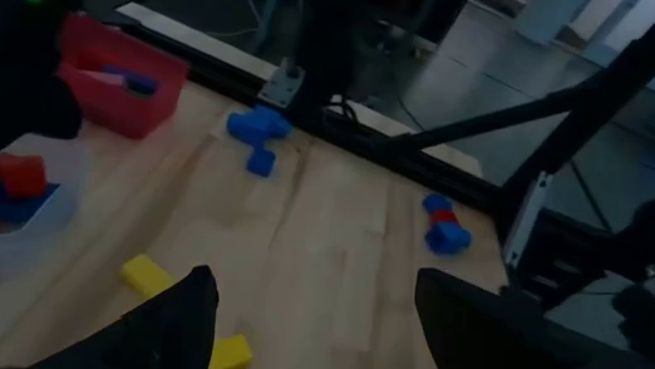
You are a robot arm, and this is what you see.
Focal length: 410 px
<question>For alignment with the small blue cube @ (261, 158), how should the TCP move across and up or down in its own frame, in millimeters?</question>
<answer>left: 43; down: 55</answer>
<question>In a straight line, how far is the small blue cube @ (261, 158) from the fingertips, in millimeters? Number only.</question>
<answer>446</answer>
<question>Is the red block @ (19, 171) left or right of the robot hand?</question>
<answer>left</answer>
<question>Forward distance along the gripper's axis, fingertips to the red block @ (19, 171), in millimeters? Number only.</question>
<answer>247</answer>
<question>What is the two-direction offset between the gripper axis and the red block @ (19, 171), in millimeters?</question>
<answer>left: 243; down: 26</answer>
